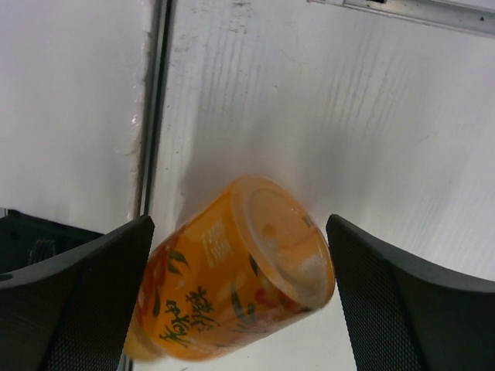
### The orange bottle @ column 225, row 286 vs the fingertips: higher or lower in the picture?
lower

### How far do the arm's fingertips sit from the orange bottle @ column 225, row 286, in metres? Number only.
0.037

